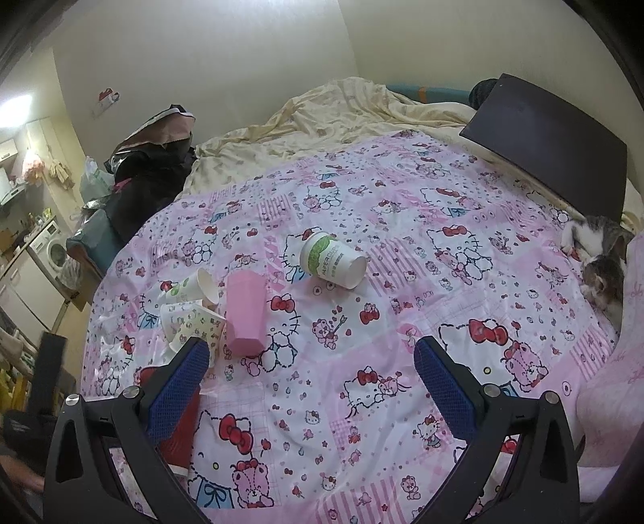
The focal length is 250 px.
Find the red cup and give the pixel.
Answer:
(177, 435)

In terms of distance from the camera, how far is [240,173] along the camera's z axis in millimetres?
975

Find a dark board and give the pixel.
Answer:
[552, 137]

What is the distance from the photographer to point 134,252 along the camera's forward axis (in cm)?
54.5

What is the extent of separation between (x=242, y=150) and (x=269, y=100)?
1.690ft

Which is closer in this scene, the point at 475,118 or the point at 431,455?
the point at 431,455

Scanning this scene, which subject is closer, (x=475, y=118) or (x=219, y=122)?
(x=475, y=118)

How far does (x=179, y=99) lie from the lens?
1153mm

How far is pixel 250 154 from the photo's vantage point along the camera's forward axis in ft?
3.631

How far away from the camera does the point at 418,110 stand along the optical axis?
0.819 m

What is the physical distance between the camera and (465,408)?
6.1 cm

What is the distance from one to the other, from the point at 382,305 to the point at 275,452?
22.8 cm

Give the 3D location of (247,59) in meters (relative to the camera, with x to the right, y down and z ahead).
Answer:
(-0.415, -1.340, 1.136)

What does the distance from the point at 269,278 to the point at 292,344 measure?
145mm

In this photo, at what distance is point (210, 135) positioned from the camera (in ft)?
4.522

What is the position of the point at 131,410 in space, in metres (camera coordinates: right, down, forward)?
(-0.059, 0.047, 0.055)

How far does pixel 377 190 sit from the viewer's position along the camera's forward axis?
54.8 centimetres

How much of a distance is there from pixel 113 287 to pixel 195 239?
26.1cm

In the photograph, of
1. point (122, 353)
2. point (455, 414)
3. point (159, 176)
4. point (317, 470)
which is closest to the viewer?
point (455, 414)
